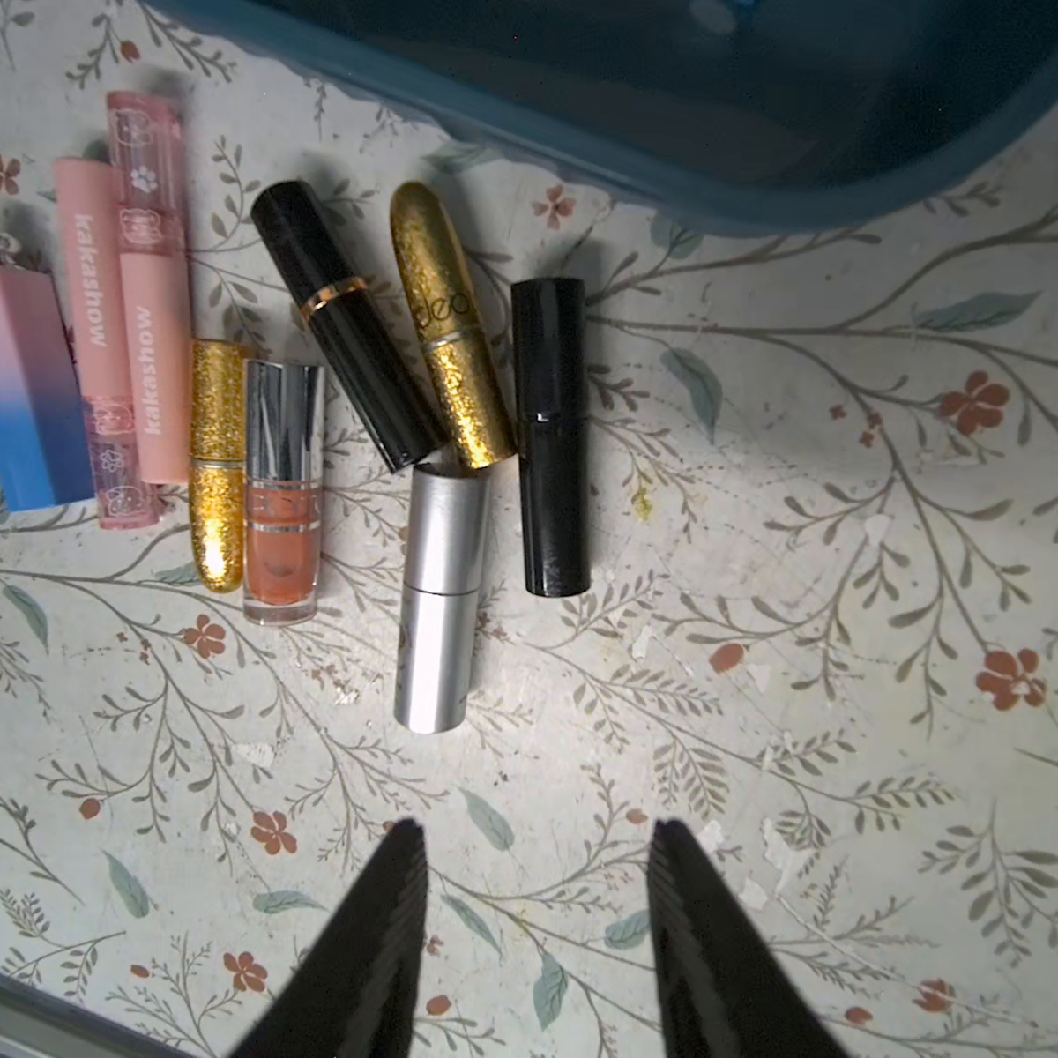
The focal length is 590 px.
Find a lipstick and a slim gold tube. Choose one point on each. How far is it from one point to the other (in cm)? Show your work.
Lipstick: pixel (327, 288), depth ≈ 16.3 cm
Slim gold tube: pixel (421, 229), depth ≈ 15.8 cm
Offset in the image plane ≈ 3.0 cm
Depth offset = 16.3 − 15.8 = 0.5 cm
Straight-line distance = √(offset in the image plane² + depth offset²) = √(3.0² + 0.5²) = 3.0 cm
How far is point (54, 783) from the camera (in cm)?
23.3
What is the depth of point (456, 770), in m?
0.20
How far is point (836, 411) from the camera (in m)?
0.17
